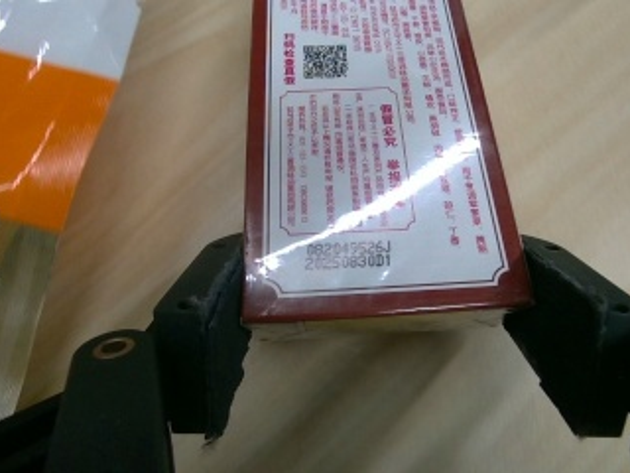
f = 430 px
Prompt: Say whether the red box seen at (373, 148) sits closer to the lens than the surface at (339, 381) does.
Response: Yes

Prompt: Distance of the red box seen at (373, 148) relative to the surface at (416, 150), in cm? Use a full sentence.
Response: The Euclidean distance from the surface at (416, 150) to the red box seen at (373, 148) measures 1cm.

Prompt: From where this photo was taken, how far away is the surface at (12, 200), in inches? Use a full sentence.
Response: The depth of the surface at (12, 200) is 4in.

